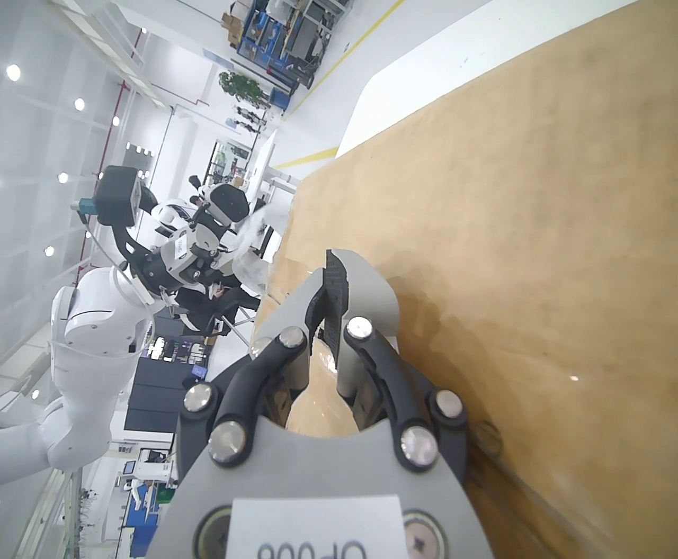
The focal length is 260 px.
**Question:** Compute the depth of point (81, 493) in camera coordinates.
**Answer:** roughly 428 cm

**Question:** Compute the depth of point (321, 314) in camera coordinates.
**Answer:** roughly 11 cm

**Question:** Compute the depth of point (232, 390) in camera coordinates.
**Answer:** roughly 7 cm

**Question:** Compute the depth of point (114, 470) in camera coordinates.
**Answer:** roughly 444 cm

